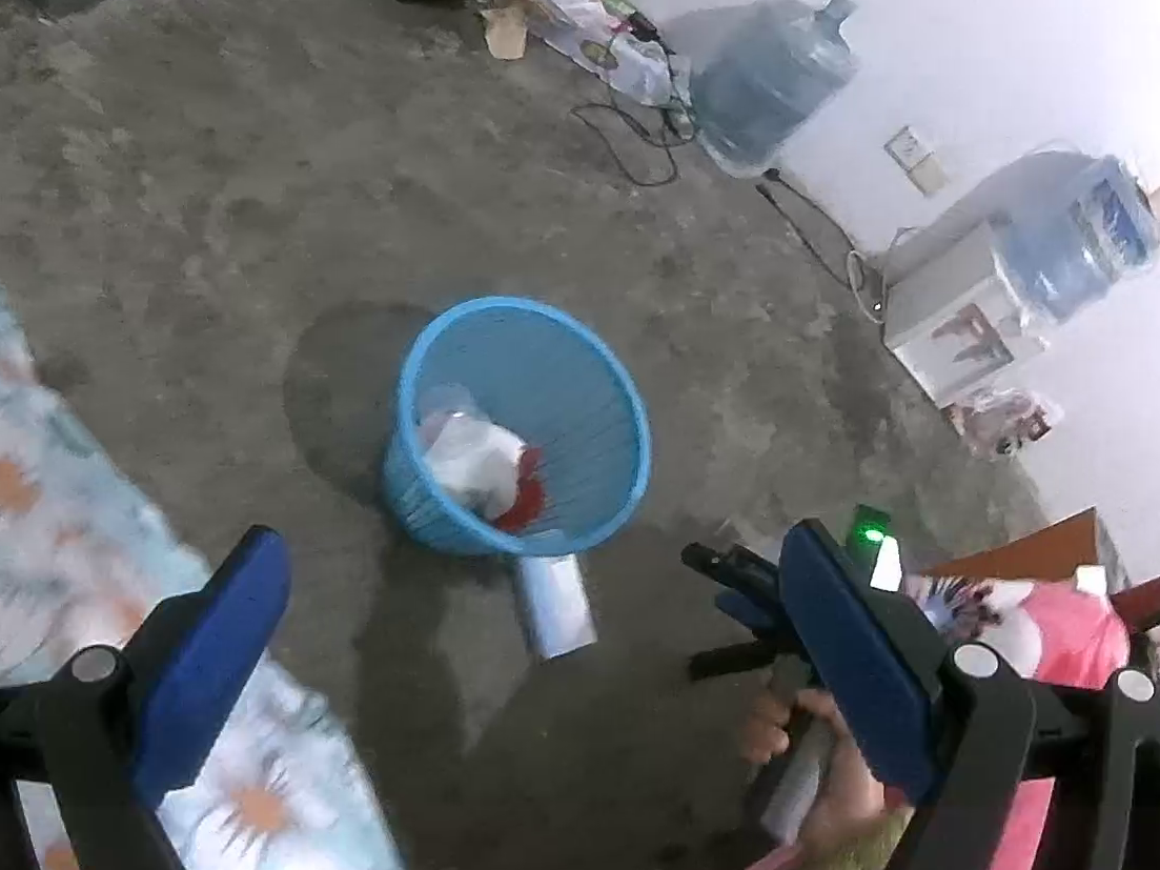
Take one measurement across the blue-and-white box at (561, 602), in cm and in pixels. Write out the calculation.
Physical size ≈ 8.2 cm
Edges: (519, 613), (587, 596)
Size in the image = √((587 - 519)² + (613 - 596)²) = 70 px
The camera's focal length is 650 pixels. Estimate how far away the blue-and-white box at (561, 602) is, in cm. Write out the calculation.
Distance = focal length · physical size / size in the image = 650 · 8.2 / 70 = 76.1 cm
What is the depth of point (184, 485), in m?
0.606
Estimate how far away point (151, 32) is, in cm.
83.5
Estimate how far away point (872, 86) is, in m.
1.301
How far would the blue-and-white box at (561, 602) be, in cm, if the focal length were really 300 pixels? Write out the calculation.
Distance = focal length · physical size / size in the image = 300 · 8.2 / 70 = 35.1 cm
